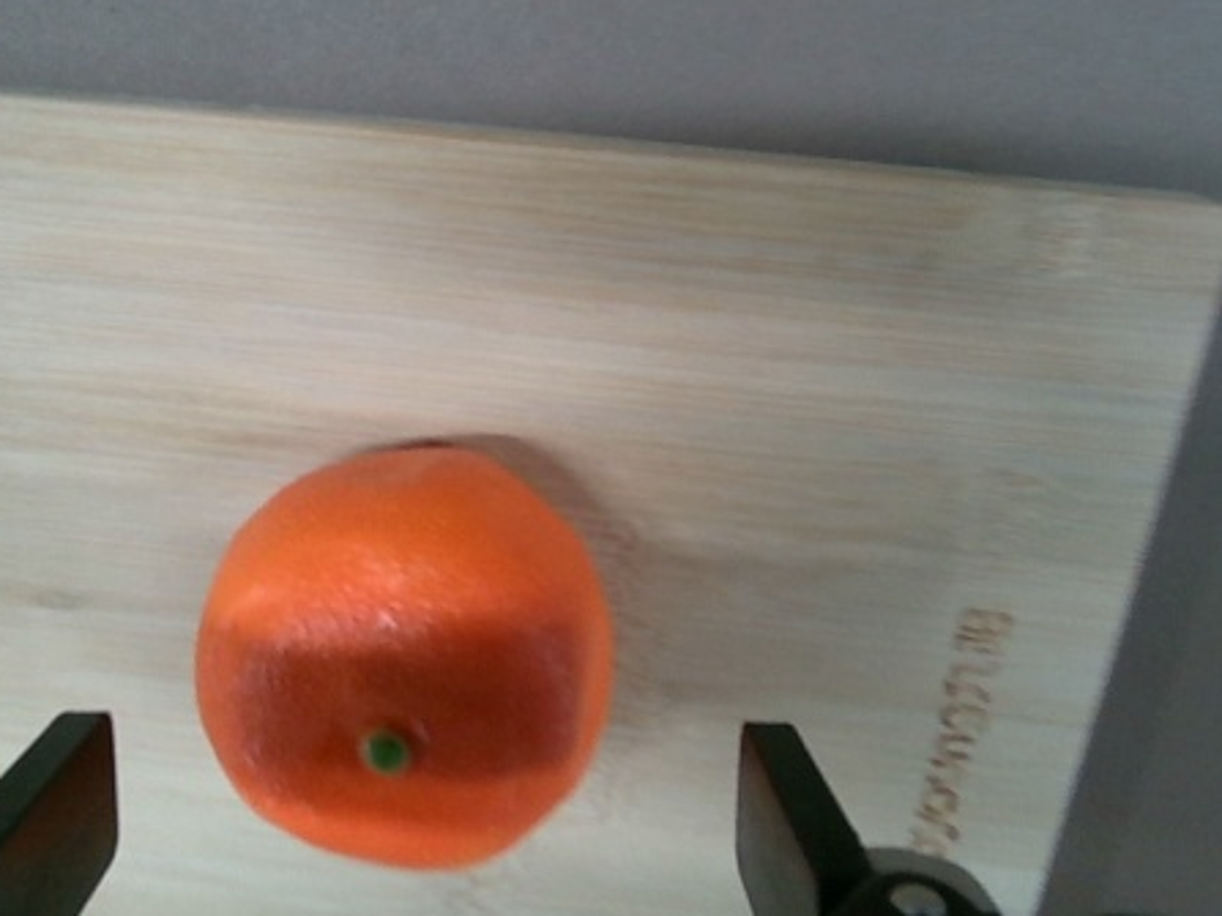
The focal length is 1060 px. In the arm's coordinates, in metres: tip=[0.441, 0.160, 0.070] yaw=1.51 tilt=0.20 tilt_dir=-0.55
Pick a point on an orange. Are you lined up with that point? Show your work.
Orange: pixel (405, 646)
Going straight down, the gripper lands at: (434, 754)
Error right in the image ≈ -0.004 m
Error up in the image ≈ 0.018 m
Image right, in the arm's axes = (cos(yaw), sin(yaw)) = (cos(1.51), sin(1.51)) = (0.061, 0.998)
Image up, in the arm's axes = (-sin(yaw), cos(yaw)) = (-0.998, 0.061)
Move = error right × image right + error up × image up = -0.004 × (0.061, 0.998) + 0.018 × (-0.998, 0.061) = (-0.018, -0.003) m
Target = tip + move = (0.441, 0.160) + (-0.018, -0.003) = (0.423, 0.157) m
Distance to move = √((-0.018)² + (-0.003)²) = 0.018 m
Lined up (within 0.02 m)? 0.018 < 0.02, so yes
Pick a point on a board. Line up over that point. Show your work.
Board: pixel (848, 414)
Going straight down, the gripper lands at: (434, 754)
Error right in the image ≈ 0.074 m
Error up in the image ≈ 0.042 m
Image right, in the arm's axes = (cos(yaw), sin(yaw)) = (cos(1.51), sin(1.51)) = (0.061, 0.998)
Image up, in the arm's axes = (-sin(yaw), cos(yaw)) = (-0.998, 0.061)
Move = error right × image right + error up × image up = 0.074 × (0.061, 0.998) + 0.042 × (-0.998, 0.061) = (-0.037, 0.076) m
Target = tip + move = (0.441, 0.160) + (-0.037, 0.076) = (0.404, 0.236) m
Distance to move = √((-0.037)² + 0.076²) = 0.085 m
Lined up before moving (within 0.02 m)? 0.085 ≥ 0.02, so no
